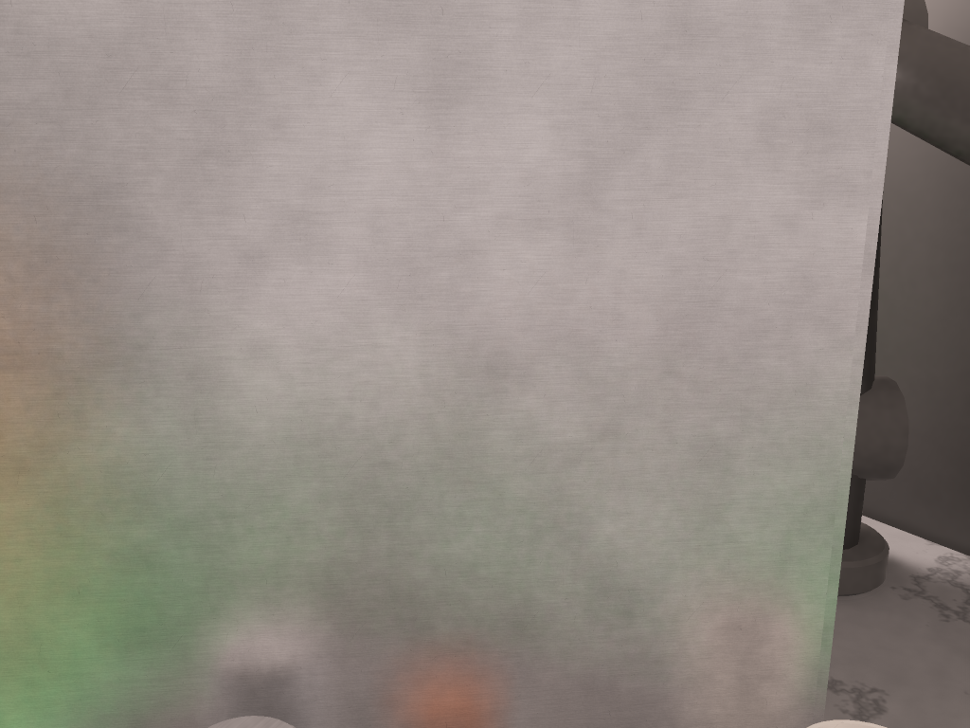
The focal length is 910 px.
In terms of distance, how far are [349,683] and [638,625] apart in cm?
16.4

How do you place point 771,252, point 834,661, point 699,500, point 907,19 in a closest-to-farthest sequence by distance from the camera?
point 771,252, point 699,500, point 834,661, point 907,19

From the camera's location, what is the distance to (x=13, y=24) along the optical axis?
0.396 m

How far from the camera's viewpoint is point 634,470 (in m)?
0.484

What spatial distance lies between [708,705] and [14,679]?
1.246 ft

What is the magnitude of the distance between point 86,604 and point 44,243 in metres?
0.185

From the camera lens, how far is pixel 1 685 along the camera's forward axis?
47.1cm

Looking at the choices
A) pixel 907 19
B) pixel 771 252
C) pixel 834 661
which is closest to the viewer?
pixel 771 252

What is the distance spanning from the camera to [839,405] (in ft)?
1.605

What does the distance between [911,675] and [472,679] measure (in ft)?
1.354

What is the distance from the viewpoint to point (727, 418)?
48.3 cm

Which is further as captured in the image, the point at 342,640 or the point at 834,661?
the point at 834,661

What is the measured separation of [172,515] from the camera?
18.09 inches

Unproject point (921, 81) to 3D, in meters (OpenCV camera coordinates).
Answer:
(0.341, -0.221, 0.709)

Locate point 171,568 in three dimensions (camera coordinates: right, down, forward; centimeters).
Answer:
(-16.1, 10.5, 46.6)

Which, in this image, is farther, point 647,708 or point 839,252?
point 647,708

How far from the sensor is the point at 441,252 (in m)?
0.443

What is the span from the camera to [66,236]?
42.0cm

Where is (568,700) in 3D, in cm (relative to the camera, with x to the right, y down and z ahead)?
(4.8, 19.1, 51.4)

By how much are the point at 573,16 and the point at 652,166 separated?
0.262ft

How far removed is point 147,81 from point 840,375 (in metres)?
0.376

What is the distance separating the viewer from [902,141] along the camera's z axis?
3.055 ft
